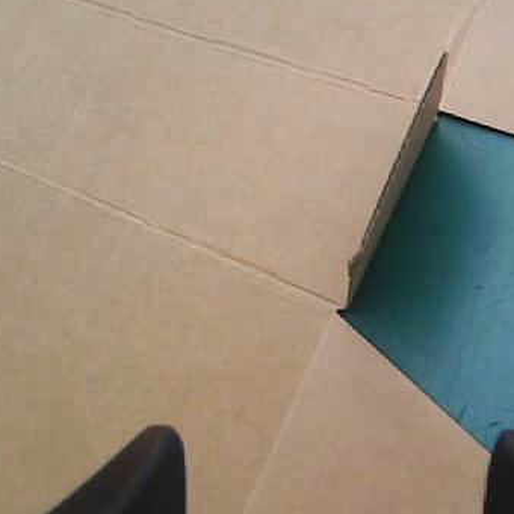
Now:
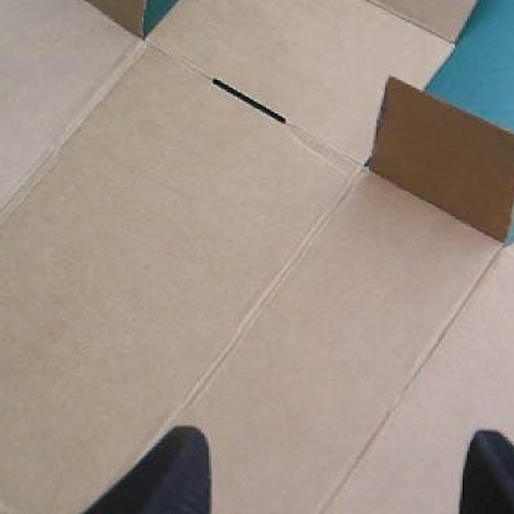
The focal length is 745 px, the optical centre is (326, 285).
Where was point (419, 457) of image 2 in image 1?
[344, 411]
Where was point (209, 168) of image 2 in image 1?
[18, 187]
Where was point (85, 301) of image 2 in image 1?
out of view
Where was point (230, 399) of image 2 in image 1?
[119, 432]
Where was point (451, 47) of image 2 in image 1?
out of view
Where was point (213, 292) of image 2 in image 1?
[65, 320]
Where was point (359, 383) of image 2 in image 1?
[250, 354]
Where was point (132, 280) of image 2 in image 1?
out of view
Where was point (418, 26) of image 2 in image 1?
out of view
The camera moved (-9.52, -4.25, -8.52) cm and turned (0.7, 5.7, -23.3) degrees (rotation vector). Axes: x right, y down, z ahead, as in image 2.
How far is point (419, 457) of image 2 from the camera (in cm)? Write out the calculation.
Same point in image 1: (344, 411)
Lens distortion: small
Without the rotation = (344, 411) rotated by (-0.7, -5.7, 23.3) degrees = (218, 403)
Shift in x = 218 − 419 = -201 px
Pixels from centre = 218 − 326 = -108 px
Depth = (focal length × move right − pixels from centre × move ahead) ÷ shift = (745 × (-9.52) − (-108) × (-8.52)) ÷ (-201) = (-7092.4 − 920.16) ÷ (-201) = -8012.56 ÷ (-201) = 39.9 cm
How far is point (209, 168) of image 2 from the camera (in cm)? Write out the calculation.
Same point in image 1: (18, 187)
Lens distortion: small
Without the rotation = (18, 187) rotated by (-0.7, -5.7, 23.3) degrees = (-4, 58)
Shift in x = -4 − 209 = -213 px
Pixels from centre = -4 − 326 = -330 px
Depth = (focal length × move right − pixels from centre × move ahead) ÷ shift = (745 × (-9.52) − (-330) × (-8.52)) ÷ (-213) = (-7092.4 − 2811.6) ÷ (-213) = -9904 ÷ (-213) = 46.5 cm
